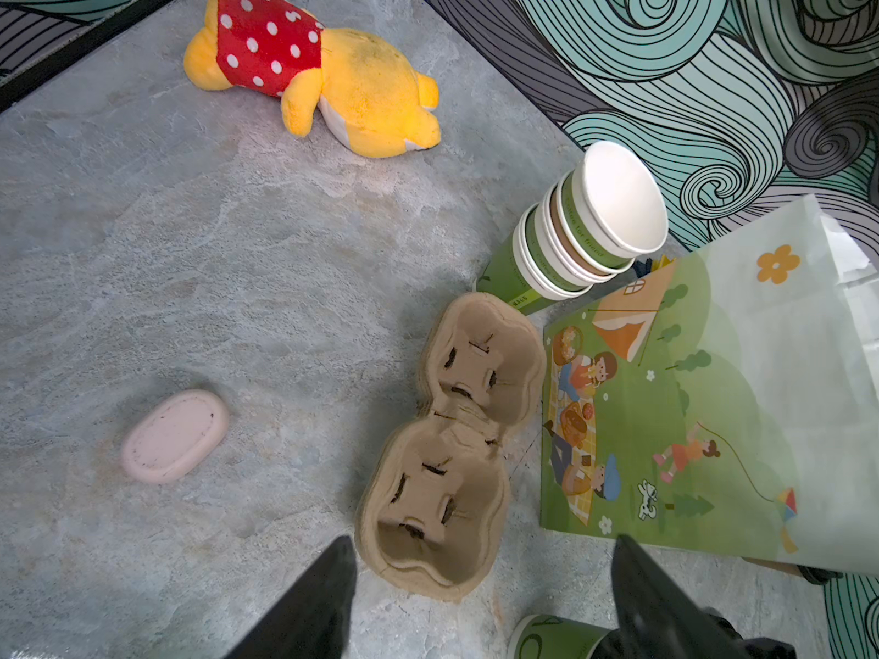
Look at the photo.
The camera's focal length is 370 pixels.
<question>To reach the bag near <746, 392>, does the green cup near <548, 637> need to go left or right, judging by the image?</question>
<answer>right</answer>
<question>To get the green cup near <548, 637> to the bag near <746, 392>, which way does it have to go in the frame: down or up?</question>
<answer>up</answer>
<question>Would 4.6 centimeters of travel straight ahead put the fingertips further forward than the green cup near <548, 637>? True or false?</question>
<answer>false</answer>
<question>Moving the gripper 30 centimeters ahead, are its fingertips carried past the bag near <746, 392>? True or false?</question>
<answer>true</answer>
